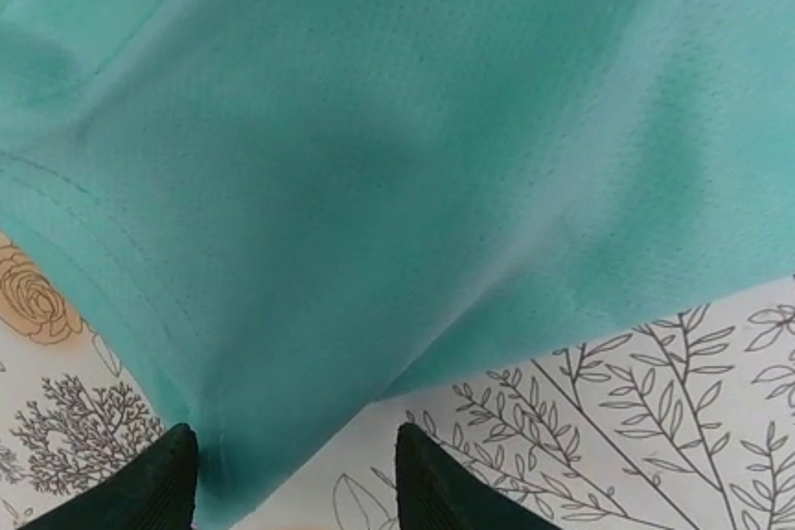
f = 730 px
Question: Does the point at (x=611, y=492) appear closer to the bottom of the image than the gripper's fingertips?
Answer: yes

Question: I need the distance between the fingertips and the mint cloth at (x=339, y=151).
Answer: approximately 6.0cm

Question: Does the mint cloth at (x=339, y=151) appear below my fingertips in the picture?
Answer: no

